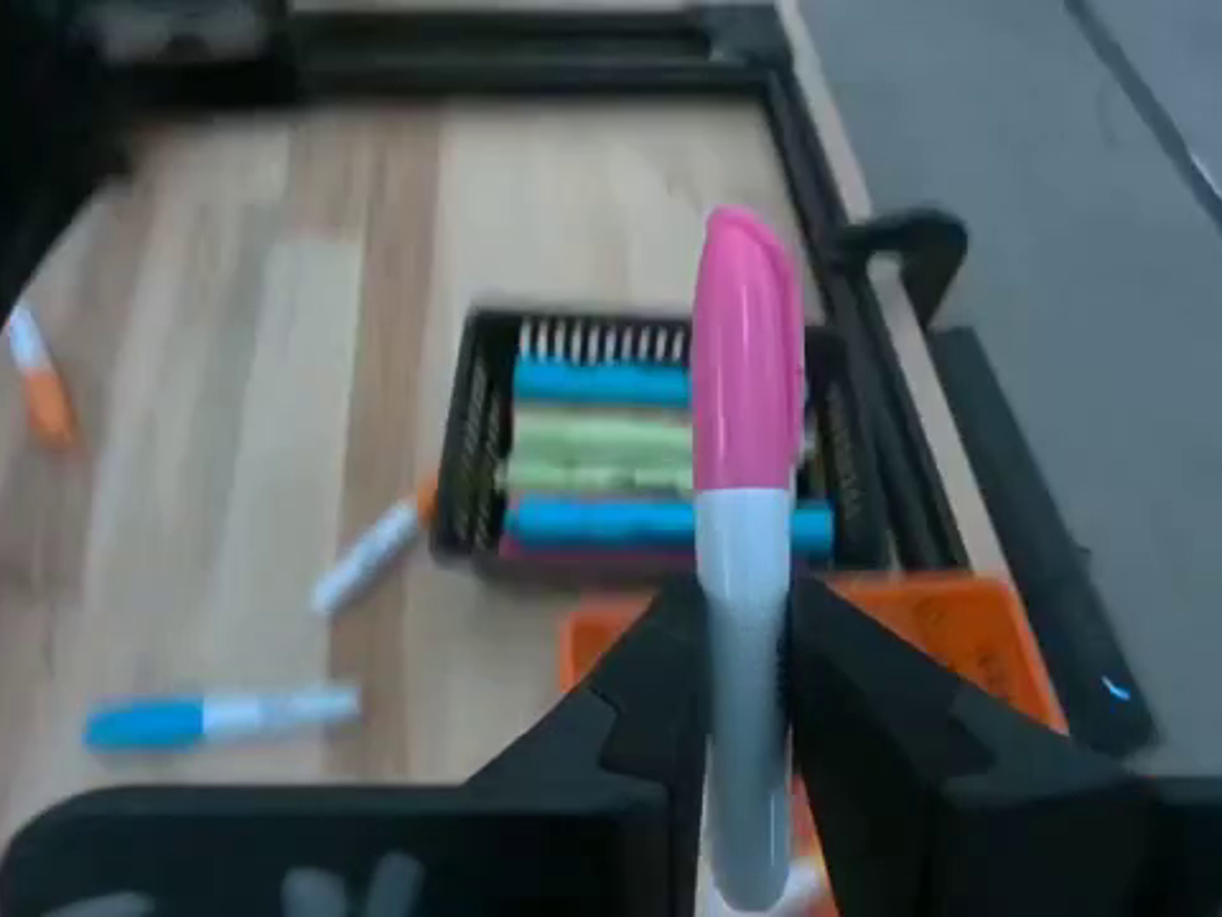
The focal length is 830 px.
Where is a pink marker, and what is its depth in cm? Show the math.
Pixel: (749, 309)
Edge pixels: (698, 559), (790, 559)
Span in pixels = 790 - 698 = 92 px
Actual span ≈ 1.2 cm
Depth = focal length · actual span / span in pixels = 830 · 1.2 / 92 = 10.8 cm
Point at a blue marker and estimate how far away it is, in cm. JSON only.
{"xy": [148, 724], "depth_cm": 26.9}
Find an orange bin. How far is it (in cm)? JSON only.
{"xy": [953, 615], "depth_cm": 28.4}
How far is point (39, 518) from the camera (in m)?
0.312
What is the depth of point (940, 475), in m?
0.342
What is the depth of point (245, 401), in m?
0.347
